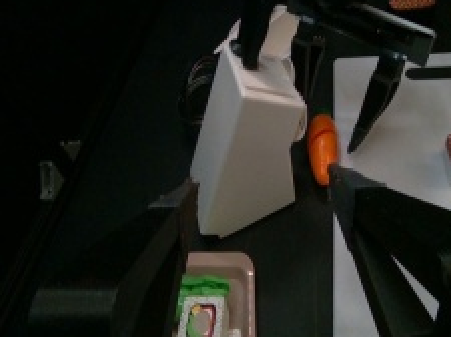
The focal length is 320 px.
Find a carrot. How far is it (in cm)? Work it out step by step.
Pixel: (321, 137)
Opposite edges: (307, 150), (337, 150)
Apparent size = 337 - 307 = 30 px
Actual size ≈ 3.4 cm
Distance = focal length * actual size / apparent size = 320 * 3.4 / 30 = 36.3 cm
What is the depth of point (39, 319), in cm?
6.8
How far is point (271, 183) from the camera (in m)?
0.326
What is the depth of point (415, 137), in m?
0.377
